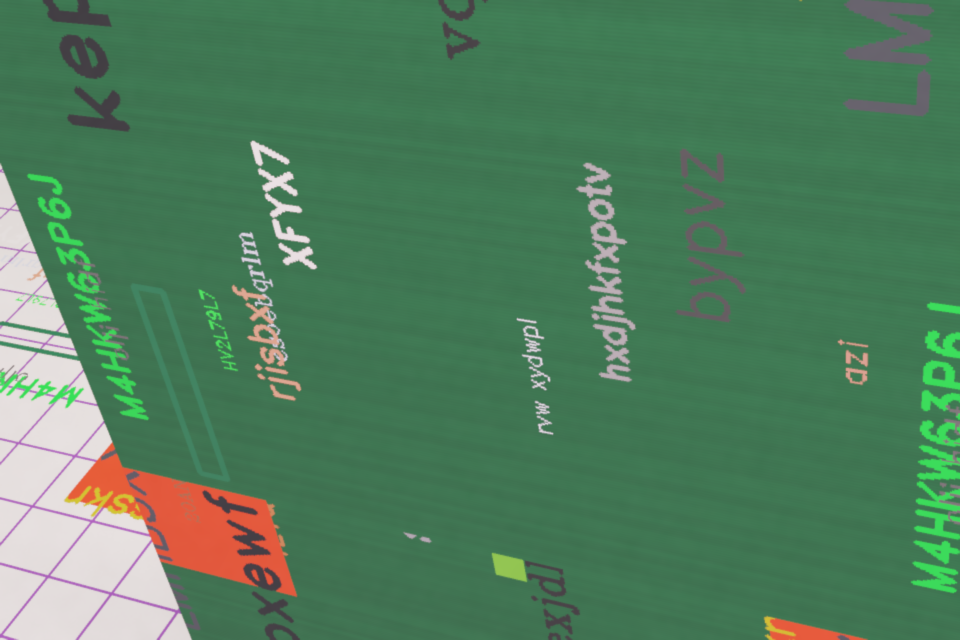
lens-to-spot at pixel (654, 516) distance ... 29.2 centimetres
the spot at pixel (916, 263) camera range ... 23.0 centimetres
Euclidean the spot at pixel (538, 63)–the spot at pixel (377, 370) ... 8.5 centimetres
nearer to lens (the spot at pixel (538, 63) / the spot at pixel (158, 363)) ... The spot at pixel (538, 63)
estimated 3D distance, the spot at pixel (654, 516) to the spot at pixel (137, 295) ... 11.5 centimetres
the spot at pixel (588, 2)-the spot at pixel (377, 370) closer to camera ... The spot at pixel (588, 2)
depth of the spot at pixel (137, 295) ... 31.3 centimetres
